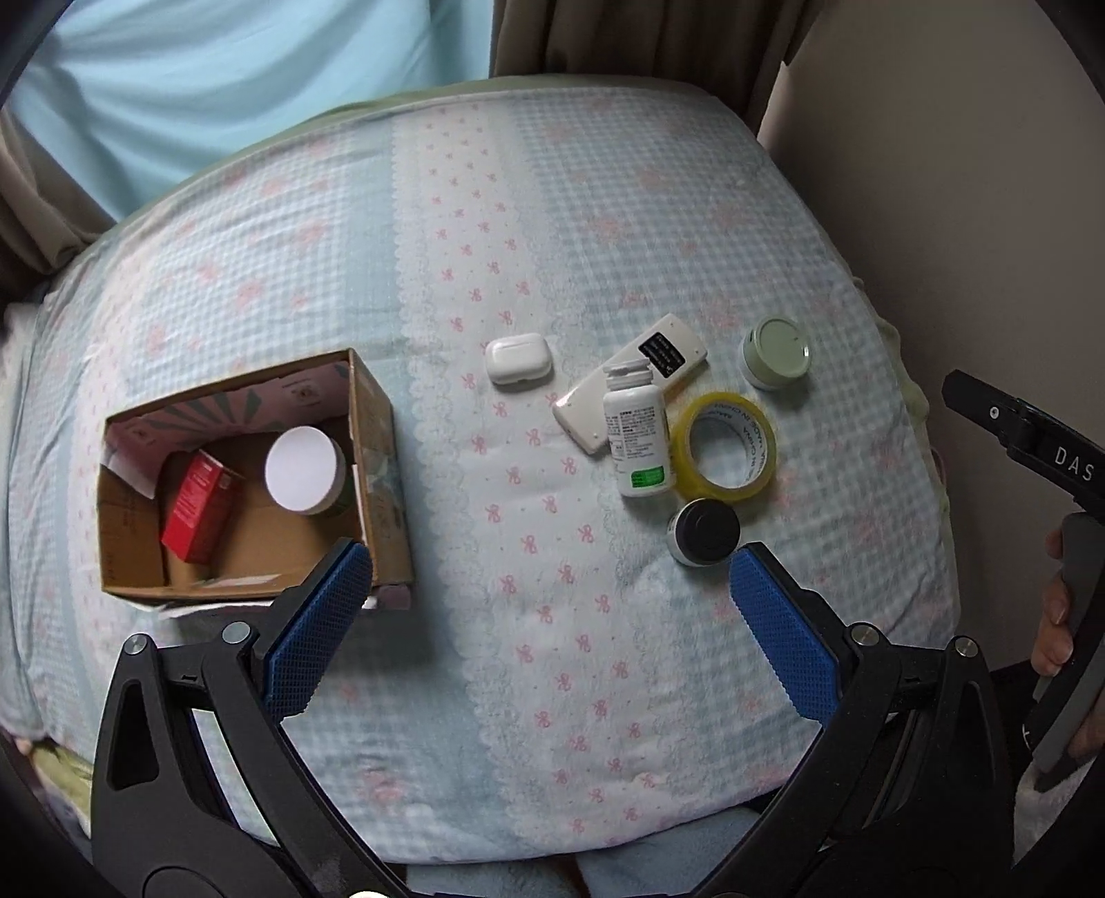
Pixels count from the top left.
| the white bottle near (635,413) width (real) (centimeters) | 4.6 |
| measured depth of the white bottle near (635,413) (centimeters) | 31.8 |
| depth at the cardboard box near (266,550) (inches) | 12.5 |
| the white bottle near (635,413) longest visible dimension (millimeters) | 105 |
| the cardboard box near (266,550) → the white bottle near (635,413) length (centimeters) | 35.0 |
